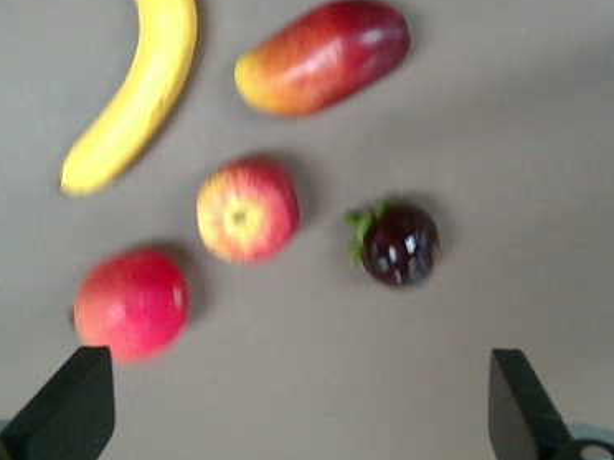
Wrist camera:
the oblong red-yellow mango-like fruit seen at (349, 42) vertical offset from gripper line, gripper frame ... up 10.3 cm
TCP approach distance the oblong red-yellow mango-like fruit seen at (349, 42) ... 25.7 cm
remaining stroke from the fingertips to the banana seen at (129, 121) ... 28.5 cm
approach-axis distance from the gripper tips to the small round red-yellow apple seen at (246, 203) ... 26.3 cm
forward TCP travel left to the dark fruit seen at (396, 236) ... 27.6 cm
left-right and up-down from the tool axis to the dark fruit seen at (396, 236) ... right 4.8 cm / down 2.8 cm
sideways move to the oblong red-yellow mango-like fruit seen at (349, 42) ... right 1.4 cm
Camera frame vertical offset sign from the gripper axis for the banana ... up
